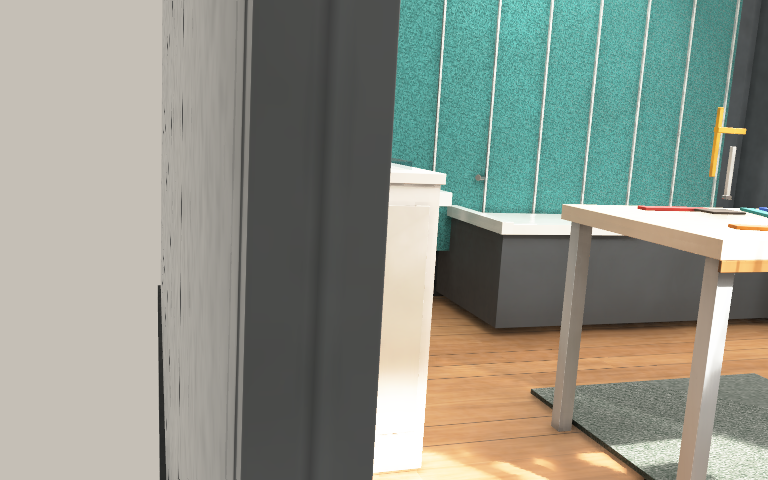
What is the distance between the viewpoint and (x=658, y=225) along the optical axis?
1.87 meters

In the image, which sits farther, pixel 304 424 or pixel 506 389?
pixel 506 389

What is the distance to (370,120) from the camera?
0.24m

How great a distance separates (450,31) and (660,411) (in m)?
2.21

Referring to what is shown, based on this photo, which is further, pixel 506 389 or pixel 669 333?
pixel 669 333

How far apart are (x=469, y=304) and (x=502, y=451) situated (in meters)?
1.52

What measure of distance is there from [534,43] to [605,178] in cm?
92.3

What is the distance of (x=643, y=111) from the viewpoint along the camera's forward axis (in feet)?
13.73

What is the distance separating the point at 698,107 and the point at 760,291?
3.898 feet

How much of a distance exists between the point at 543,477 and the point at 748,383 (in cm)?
134.8

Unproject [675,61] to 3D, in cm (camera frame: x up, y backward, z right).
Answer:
(107.2, -419.4, 175.1)

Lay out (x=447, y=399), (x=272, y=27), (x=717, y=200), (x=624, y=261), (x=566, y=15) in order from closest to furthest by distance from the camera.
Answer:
(x=272, y=27) < (x=447, y=399) < (x=624, y=261) < (x=566, y=15) < (x=717, y=200)

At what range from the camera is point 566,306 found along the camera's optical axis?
2.33m

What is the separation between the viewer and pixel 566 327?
7.636 feet

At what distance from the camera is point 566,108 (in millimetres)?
4022

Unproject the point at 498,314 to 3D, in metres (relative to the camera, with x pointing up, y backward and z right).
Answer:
(-0.363, -3.401, 0.558)

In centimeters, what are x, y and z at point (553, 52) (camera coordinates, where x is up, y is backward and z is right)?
(105.7, -393.7, 95.6)

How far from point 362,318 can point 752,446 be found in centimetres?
245.6

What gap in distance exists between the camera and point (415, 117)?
3.75 meters

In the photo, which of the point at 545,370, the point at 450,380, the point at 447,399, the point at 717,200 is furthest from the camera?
the point at 717,200

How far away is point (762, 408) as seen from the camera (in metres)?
2.63

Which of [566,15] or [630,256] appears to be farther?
[566,15]

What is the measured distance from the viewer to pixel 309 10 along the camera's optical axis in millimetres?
228
